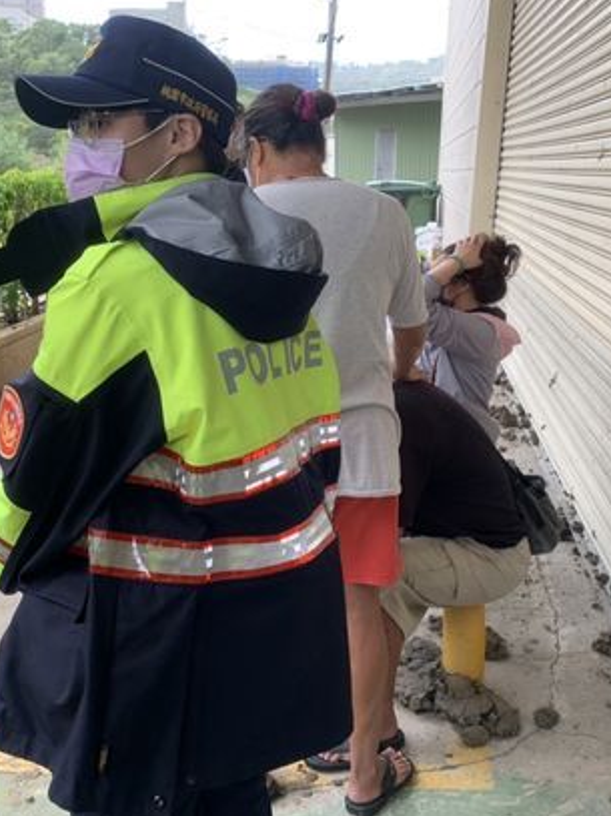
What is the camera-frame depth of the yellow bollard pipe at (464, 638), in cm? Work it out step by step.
Edges: (470, 606), (470, 680)
True size parallel to the image plane ~ 26.1 cm
Apparent size = 680 - 606 = 74 px
Focal length ~ 850 px
Depth = focal length * true size / apparent size = 850 * 26.1 / 74 = 299.8 cm
